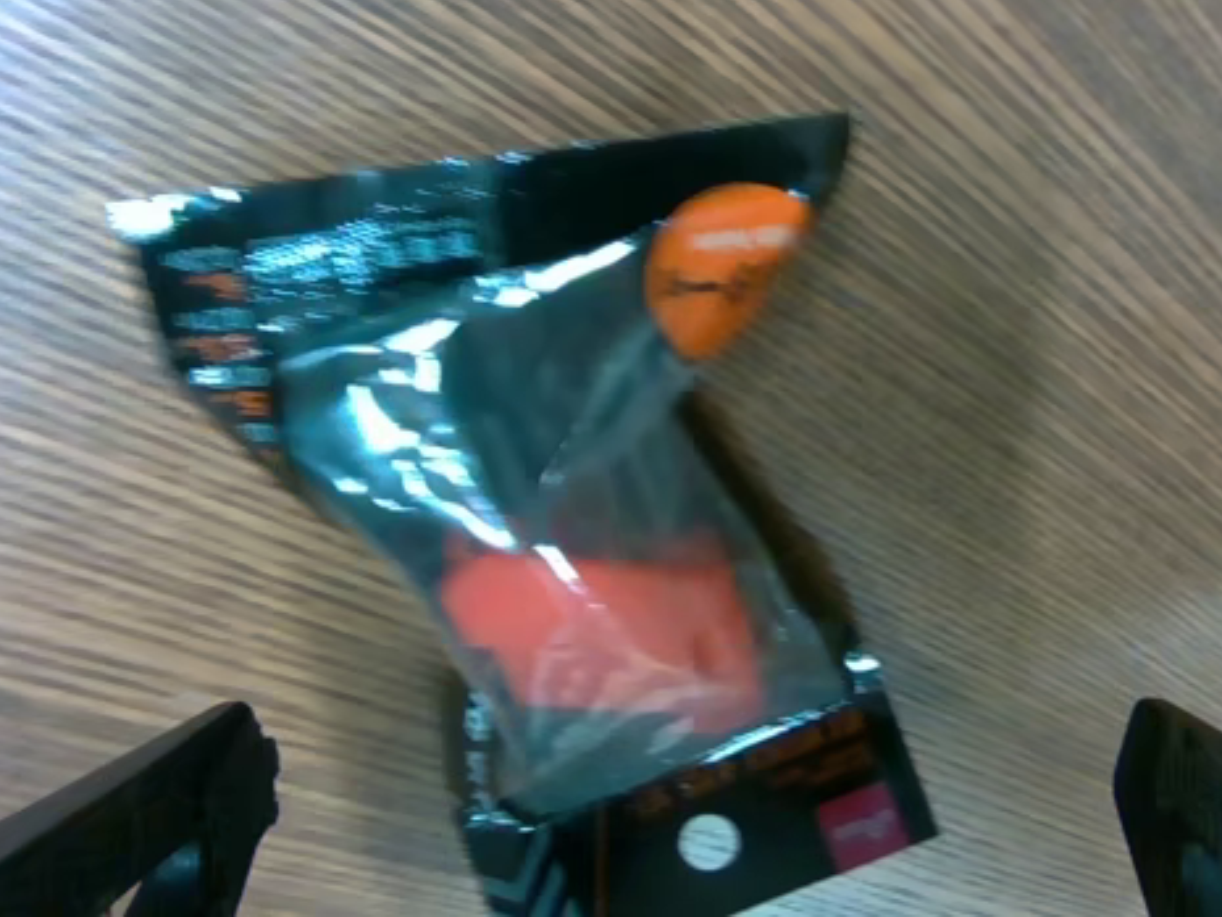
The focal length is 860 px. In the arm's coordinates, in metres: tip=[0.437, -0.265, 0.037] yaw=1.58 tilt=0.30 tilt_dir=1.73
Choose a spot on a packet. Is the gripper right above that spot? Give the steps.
Packet: pixel (445, 321)
Where the gripper would land: (634, 618)
Error right in the picture ≈ -0.022 m
Error up in the picture ≈ 0.044 m
Picture right, in the arm's axes = (cos(yaw), sin(yaw)) = (cos(1.58), sin(1.58)) = (-0.009, 1.000)
Picture up, in the arm's axes = (-sin(yaw), cos(yaw)) = (-1.000, -0.009)
Move = error right × picture right + error up × picture up = -0.022 × (-0.009, 1.000) + 0.044 × (-1.000, -0.009) = (-0.044, -0.022) m
New position = tip + move = (0.437, -0.265) + (-0.044, -0.022) = (0.393, -0.287) m
Distance to move = √((-0.044)² + (-0.022)²) = 0.049 m
Lined up (within 0.02 m)? 0.049 ≥ 0.02, so no
